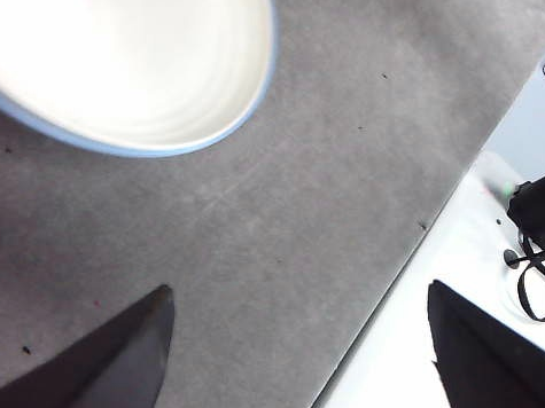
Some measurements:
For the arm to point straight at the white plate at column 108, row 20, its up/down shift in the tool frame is 4.9 cm up.
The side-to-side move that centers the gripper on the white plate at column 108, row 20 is 10.9 cm to the left.
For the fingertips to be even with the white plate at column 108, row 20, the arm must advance 19.6 cm.
